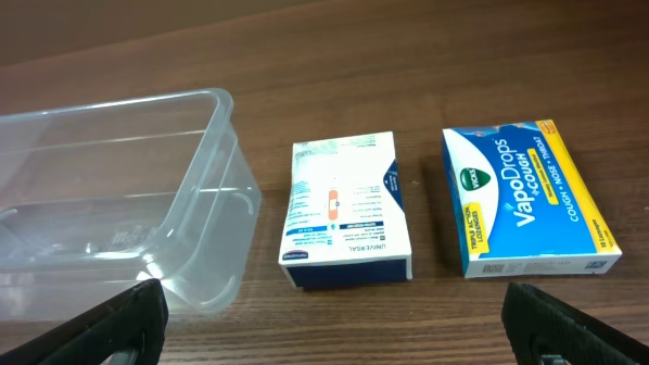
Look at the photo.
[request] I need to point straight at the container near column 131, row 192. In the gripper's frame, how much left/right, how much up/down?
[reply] 20.2 centimetres left and 8.7 centimetres down
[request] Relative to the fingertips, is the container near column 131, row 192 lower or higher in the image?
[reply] Higher
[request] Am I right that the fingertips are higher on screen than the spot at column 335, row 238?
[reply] No
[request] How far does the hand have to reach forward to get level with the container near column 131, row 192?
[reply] Roughly 21.8 centimetres
